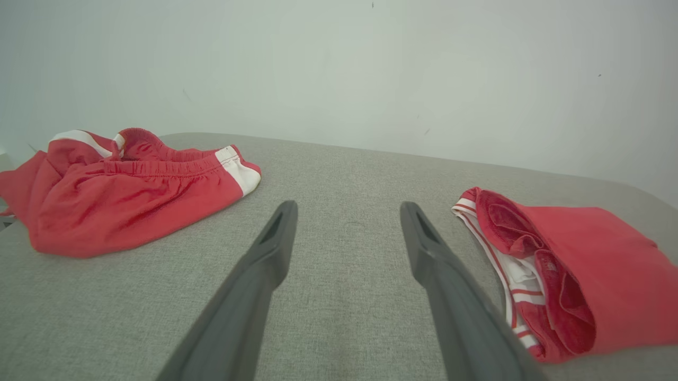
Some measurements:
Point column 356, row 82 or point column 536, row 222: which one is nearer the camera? Point column 536, row 222 sits closer.
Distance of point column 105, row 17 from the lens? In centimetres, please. 50 centimeters from the camera.
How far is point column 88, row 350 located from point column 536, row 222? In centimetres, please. Roughly 36 centimeters.
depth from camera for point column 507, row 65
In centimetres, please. The camera is 56 centimeters from point column 507, row 65.
